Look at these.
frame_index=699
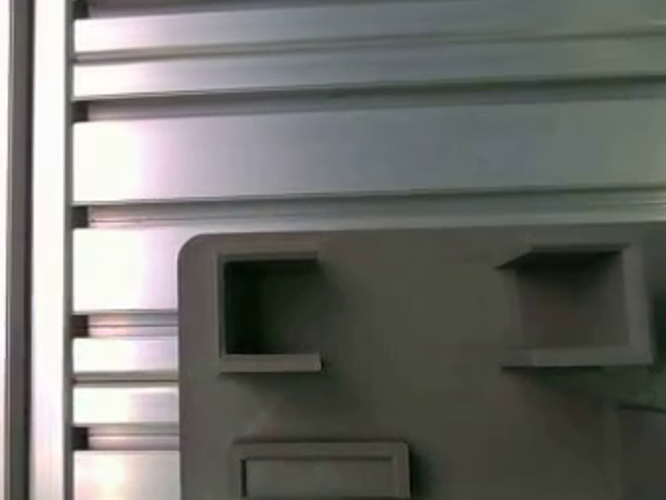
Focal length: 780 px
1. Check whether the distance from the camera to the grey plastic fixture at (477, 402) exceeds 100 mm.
yes
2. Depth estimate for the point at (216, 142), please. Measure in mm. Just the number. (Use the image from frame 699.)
279
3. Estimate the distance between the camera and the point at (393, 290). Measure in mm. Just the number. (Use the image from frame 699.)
271
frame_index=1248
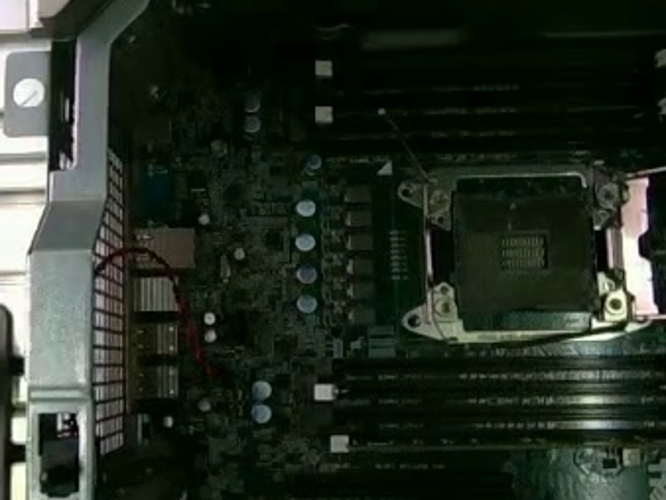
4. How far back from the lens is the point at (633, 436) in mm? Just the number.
331
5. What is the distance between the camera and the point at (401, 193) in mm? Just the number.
342
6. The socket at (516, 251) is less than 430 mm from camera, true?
yes
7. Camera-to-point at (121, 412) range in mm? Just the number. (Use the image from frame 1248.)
285
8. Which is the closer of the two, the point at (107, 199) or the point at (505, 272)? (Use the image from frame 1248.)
point at (107, 199)
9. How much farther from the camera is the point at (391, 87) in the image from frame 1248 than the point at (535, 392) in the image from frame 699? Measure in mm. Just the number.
69
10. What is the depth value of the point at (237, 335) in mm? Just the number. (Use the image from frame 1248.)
328
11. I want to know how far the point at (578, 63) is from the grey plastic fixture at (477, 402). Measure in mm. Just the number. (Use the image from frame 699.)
124
